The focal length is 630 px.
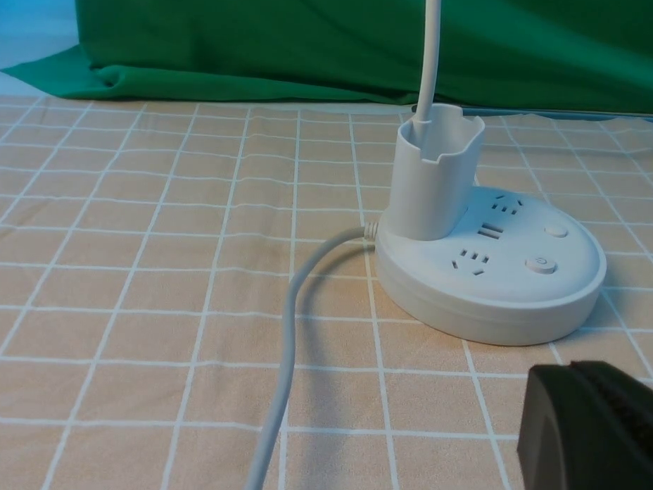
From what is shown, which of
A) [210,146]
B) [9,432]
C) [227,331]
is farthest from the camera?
[210,146]

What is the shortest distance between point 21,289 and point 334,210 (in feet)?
0.693

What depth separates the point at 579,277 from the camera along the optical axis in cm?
35.3

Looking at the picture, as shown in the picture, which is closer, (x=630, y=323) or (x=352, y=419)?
(x=352, y=419)

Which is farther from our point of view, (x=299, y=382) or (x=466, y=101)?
(x=466, y=101)

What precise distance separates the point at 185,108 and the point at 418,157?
0.329 meters

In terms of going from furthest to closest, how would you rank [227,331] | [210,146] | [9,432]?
[210,146] → [227,331] → [9,432]

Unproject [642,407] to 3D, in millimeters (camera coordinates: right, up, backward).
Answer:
(50, -26, -100)

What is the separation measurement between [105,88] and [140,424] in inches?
16.32

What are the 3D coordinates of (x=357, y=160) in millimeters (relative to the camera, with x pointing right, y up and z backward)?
(26, 71, -535)

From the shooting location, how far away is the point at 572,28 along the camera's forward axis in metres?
0.599

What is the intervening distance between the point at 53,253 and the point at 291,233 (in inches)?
5.98

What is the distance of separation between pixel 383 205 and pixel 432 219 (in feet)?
0.363

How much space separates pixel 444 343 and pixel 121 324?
178 millimetres

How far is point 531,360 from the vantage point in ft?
1.116

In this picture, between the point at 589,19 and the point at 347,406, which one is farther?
the point at 589,19

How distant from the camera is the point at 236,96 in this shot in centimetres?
62.5

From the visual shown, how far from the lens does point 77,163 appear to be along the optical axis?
50.2 cm

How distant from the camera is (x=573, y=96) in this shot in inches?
24.62

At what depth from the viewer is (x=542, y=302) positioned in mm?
336

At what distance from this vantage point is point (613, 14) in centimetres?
59.2

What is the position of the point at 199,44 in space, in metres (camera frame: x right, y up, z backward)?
(-0.123, 0.194, -0.619)

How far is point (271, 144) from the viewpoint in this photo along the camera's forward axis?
55.0 cm
